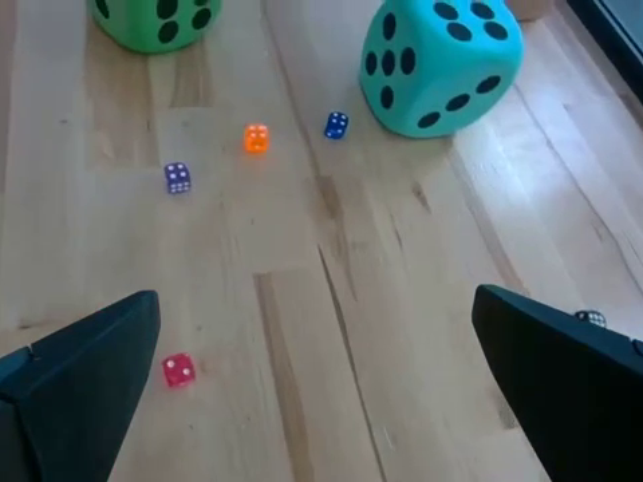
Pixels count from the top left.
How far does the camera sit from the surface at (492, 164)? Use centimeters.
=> 34.6 centimeters
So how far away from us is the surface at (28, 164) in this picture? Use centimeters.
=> 24.2 centimeters
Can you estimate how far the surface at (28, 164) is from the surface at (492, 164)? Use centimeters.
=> 32.1 centimeters
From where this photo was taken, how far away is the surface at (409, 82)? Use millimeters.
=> 292 millimeters
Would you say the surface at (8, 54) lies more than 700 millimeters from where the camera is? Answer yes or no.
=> no
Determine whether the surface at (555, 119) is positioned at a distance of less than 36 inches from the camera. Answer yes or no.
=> yes
